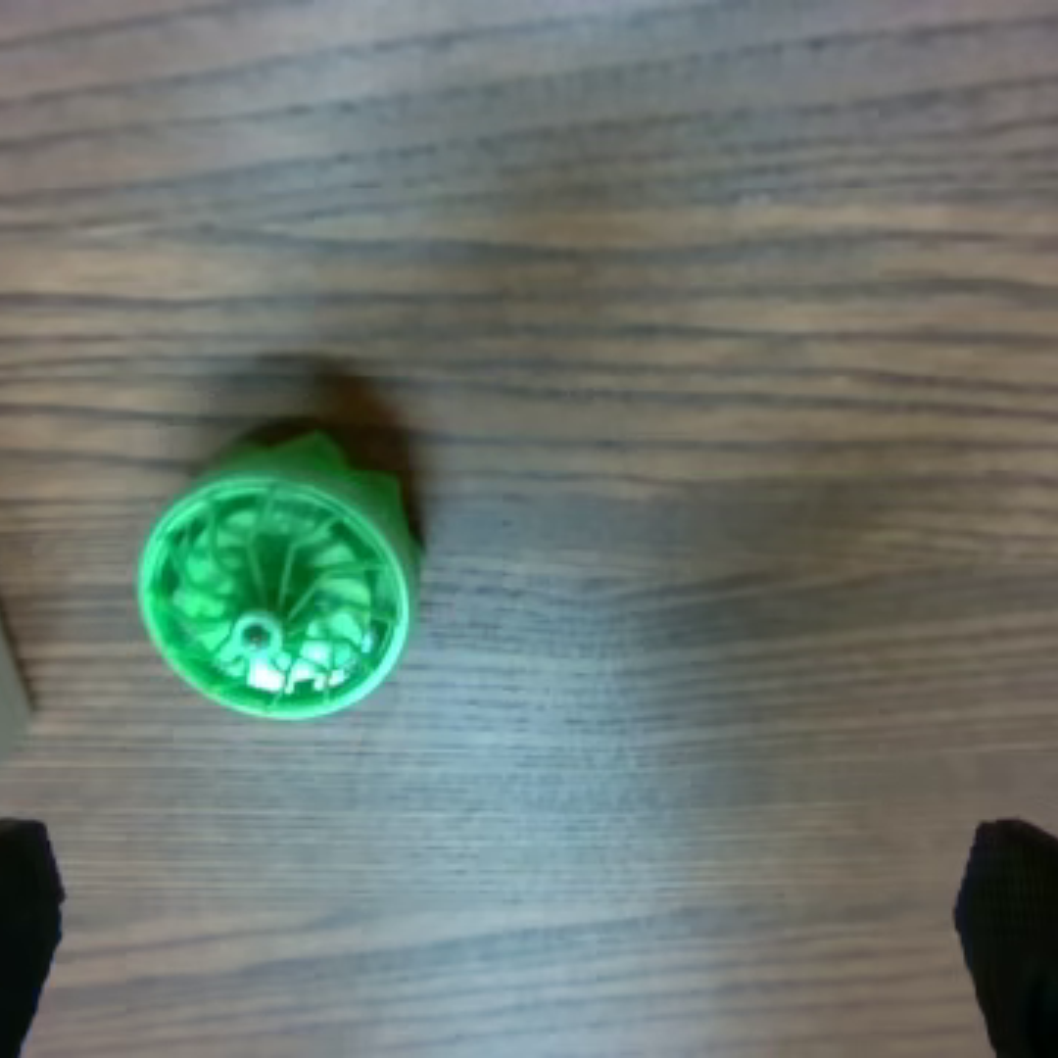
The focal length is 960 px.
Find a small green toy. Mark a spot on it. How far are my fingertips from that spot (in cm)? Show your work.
Where the fingertips would meet: at (491, 875), depth ≈ 9.5 cm
Small green toy: at (277, 571), depth ≈ 17.0 cm
Ahead = object depth − fingertip depth = 17.0 − 9.5 = 7.5 cm
Right of the fingertips ≈ -3.8 cm
Down from the fingertips ≈ -2.7 cm
Total distance = √(ahead² + right² + down²) = √(7.5² + (-3.8)² + (-2.7)²) = 8.8 cm
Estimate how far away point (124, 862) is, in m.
0.232
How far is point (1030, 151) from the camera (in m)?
0.161
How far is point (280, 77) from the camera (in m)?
0.161
